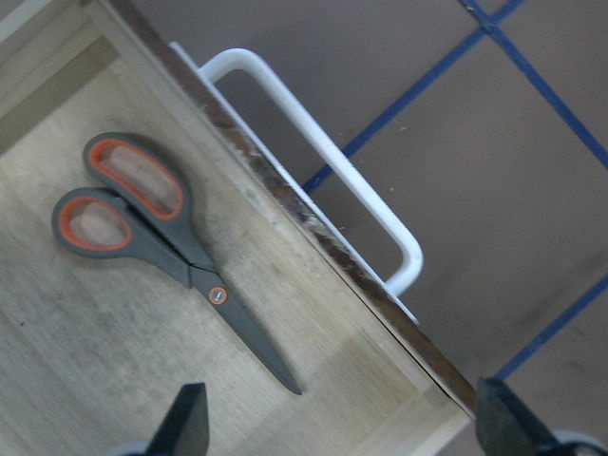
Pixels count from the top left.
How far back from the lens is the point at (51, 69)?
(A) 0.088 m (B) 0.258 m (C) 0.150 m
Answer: (B)
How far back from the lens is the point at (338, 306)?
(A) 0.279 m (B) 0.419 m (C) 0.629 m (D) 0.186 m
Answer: (A)
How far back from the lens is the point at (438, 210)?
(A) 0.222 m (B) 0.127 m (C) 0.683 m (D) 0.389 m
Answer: (D)
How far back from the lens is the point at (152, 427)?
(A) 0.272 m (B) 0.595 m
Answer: (A)
